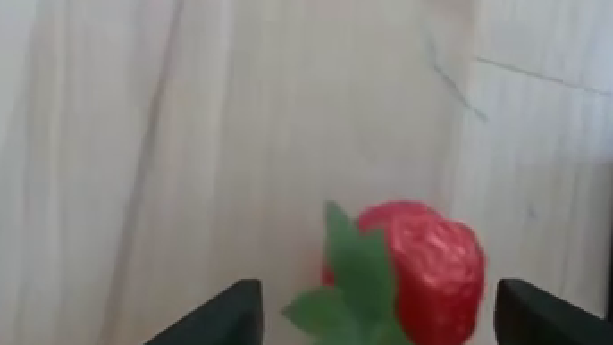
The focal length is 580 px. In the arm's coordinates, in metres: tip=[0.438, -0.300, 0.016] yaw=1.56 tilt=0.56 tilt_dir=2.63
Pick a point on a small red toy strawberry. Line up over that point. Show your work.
Small red toy strawberry: at (415, 283)
Where the gripper would land: (381, 310)
Gap right in the image ~ 0.006 m
Gap up in the image ~ 0.005 m
Image right, in the arm's axes = (cos(yaw), sin(yaw)) = (cos(1.56), sin(1.56)) = (0.011, 1.000)
Image up, in the arm's axes = (-sin(yaw), cos(yaw)) = (-1.000, 0.011)
Move = gap right * image right + gap up * image up = 0.006 * (0.011, 1.000) + 0.005 * (-1.000, 0.011) = (-0.005, 0.006) m
Goal = tip + move = (0.438, -0.300) + (-0.005, 0.006) = (0.433, -0.294) m
Distance to move = sqrt((-0.005)**2 + 0.006**2) = 0.008 m
Lined up to begin with (within 0.02 m)? 0.008 < 0.02, so yes
